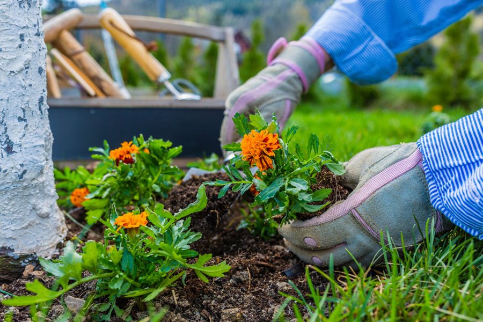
Question: In this picture, how far from the camera is the spot at 17,89, in mm?
Answer: Roughly 695 mm.

Question: What distance separates the gardening glove at 368,210 from the camera, in mm?
Answer: Roughly 673 mm.

Question: How far into the scene is the green marigold foliage at 283,173, counting from the camera, in mm?
Answer: Roughly 674 mm.

Question: The wooden tool handle at 131,43 nearer to the lens than the spot at 14,260?
Answer: No.

Question: The wooden slat at 159,26 is how far from the camera, in mm?
Answer: Roughly 1181 mm.

Question: Could you figure out which of the spot at 172,26 and the spot at 340,217 is farther away?
Answer: The spot at 172,26.

Question: How far apart, point to point, are the gardening glove at 368,210 and the green marigold foliage at 283,173, in mm?
Answer: Roughly 96 mm.

Question: Next, the distance between the wooden slat at 159,26 and the wooden tool handle at 131,43. Answer in mm.
Answer: Roughly 97 mm.

